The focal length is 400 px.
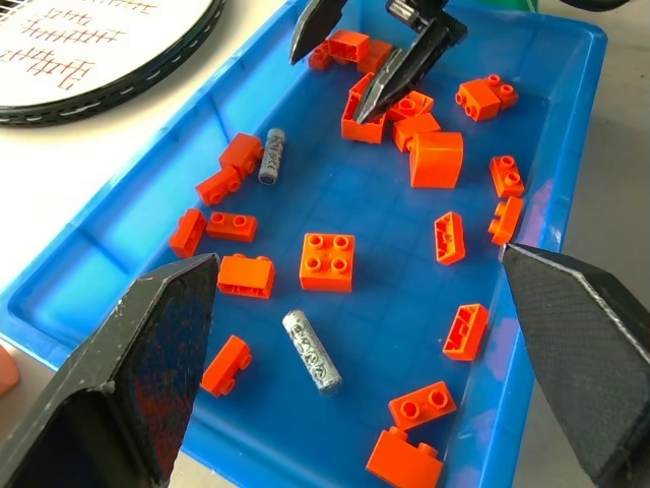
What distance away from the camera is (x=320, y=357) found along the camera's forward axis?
206mm

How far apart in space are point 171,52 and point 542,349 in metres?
0.386

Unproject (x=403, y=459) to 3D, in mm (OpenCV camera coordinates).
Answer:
(35, 96, 178)

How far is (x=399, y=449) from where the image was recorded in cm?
18.0

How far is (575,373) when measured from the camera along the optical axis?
7.2 cm

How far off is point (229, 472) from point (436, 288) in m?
0.147

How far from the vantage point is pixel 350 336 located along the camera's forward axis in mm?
224

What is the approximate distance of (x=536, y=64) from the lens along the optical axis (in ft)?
0.967

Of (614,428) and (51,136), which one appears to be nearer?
(614,428)

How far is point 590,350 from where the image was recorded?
67mm

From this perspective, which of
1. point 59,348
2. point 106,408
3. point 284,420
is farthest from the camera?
point 284,420

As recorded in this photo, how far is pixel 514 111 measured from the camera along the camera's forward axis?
0.302 metres

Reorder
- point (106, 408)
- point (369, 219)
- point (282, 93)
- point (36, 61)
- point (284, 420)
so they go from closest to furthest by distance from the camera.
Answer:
point (106, 408), point (284, 420), point (369, 219), point (282, 93), point (36, 61)

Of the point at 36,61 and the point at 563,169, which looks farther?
the point at 36,61

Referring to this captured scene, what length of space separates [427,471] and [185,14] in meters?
0.442

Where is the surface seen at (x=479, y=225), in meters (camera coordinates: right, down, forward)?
(0.098, -0.013, 0.254)

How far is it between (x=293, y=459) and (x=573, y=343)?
15.9cm

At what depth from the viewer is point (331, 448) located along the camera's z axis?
192 mm

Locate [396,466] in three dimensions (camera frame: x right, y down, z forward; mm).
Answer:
(32, 98, 177)

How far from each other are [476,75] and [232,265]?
245 mm

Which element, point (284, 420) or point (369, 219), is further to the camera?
point (369, 219)

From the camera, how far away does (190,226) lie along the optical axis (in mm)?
254

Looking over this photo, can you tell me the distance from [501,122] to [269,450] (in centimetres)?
26.9
